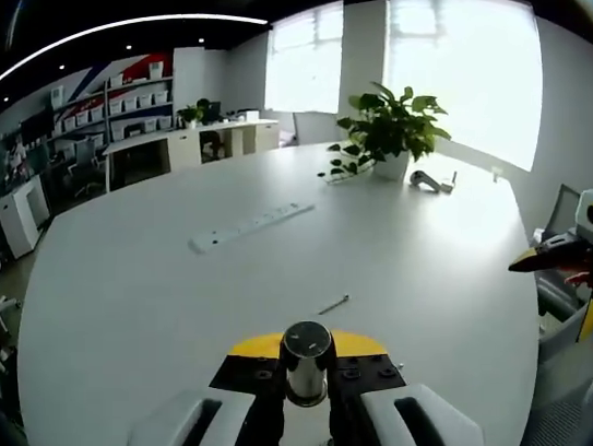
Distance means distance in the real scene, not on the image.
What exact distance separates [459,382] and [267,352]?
25.9 centimetres

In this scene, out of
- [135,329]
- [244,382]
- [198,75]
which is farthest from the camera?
[198,75]

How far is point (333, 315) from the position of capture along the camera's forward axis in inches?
11.08

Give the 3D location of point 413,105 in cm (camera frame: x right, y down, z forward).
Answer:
(40.3, -41.5, 65.6)

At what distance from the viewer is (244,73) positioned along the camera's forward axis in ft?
13.335

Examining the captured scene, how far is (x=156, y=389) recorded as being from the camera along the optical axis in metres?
0.166

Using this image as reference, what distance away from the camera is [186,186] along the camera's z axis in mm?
688

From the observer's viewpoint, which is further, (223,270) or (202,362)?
(223,270)

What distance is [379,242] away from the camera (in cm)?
43.5

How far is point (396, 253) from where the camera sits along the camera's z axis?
404 millimetres

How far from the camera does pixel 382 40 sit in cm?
189.1

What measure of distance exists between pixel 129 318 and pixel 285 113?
3922mm

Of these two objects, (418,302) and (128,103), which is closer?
(418,302)

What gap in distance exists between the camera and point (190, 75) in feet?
12.962

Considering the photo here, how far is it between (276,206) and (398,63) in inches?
100.62

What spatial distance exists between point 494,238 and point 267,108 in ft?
13.858

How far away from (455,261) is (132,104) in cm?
535.0

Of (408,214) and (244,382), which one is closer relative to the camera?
(244,382)

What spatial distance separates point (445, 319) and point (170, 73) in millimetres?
5716

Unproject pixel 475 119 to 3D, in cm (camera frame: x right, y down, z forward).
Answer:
(176.0, -105.4, 160.6)

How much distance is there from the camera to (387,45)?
6.257ft

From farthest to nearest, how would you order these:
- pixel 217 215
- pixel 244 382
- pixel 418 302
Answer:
pixel 217 215, pixel 418 302, pixel 244 382

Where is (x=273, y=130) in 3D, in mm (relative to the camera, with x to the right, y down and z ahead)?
(-332, -1328, 3127)
